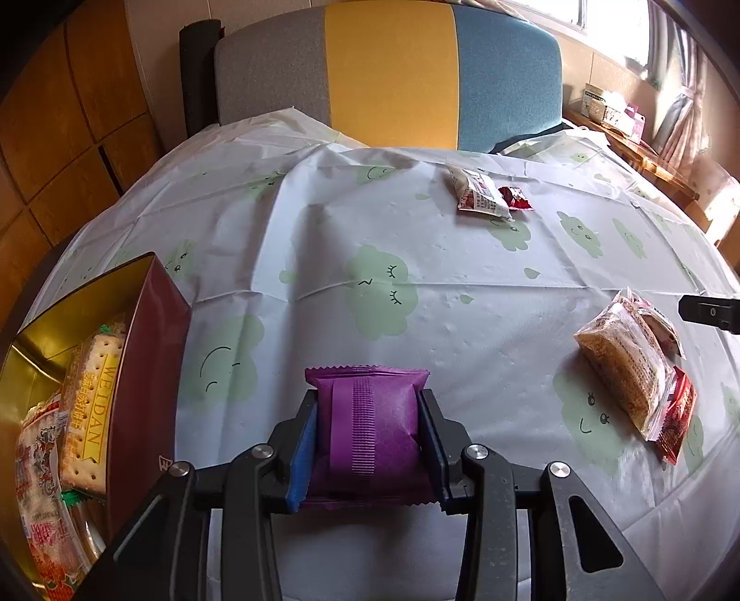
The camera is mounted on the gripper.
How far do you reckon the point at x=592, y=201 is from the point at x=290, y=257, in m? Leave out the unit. 0.360
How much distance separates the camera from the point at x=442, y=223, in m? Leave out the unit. 0.208
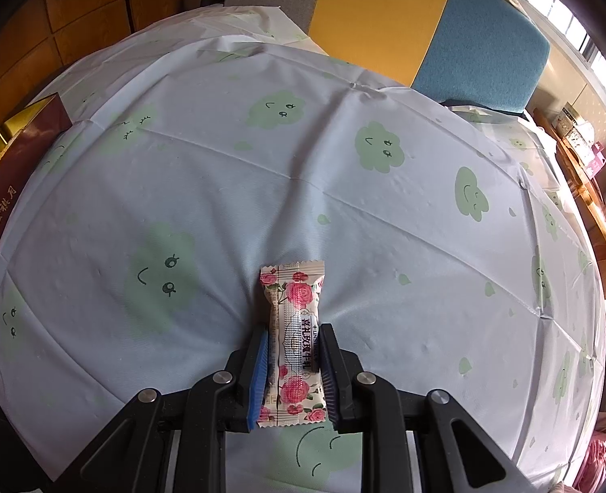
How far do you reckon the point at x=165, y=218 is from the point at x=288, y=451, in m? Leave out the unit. 0.148
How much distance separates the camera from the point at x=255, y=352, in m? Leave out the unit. 0.089
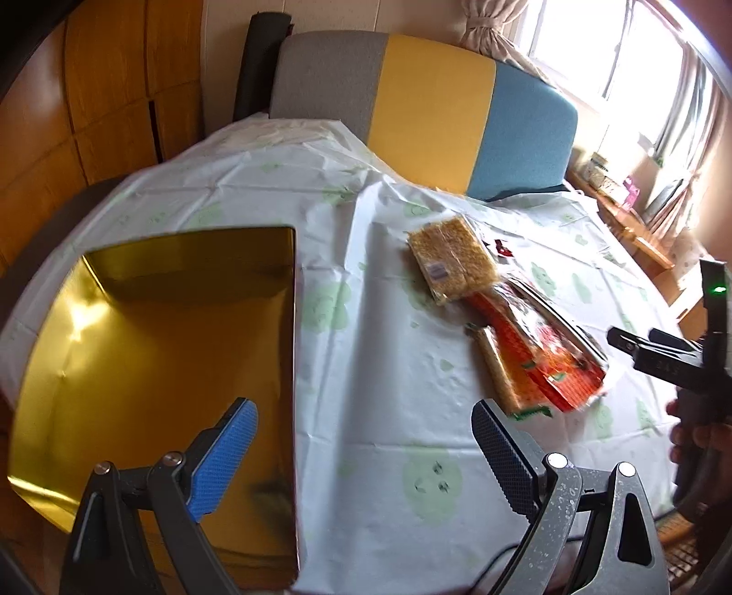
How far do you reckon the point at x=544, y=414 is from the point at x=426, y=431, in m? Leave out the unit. 0.120
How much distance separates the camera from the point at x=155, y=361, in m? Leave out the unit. 0.200
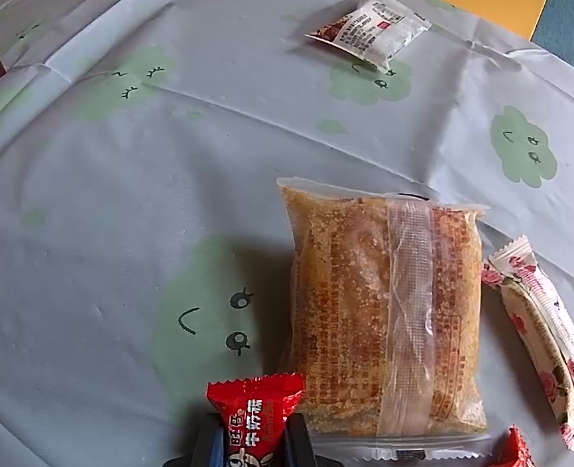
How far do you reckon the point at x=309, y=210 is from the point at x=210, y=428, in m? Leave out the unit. 0.076
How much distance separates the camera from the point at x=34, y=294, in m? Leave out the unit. 0.133
